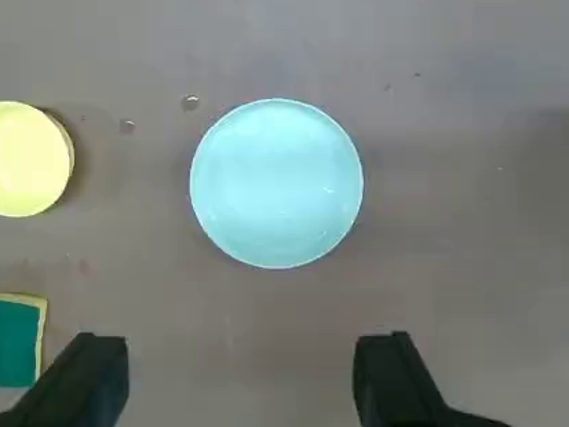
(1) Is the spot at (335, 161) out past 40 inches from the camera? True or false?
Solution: false
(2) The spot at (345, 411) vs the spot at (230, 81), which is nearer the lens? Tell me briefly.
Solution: the spot at (230, 81)
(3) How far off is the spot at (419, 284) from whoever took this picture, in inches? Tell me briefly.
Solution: Looks like 24 inches.
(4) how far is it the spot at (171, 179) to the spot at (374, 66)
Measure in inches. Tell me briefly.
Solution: About 10 inches apart.
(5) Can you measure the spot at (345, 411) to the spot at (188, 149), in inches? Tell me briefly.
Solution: approx 14 inches
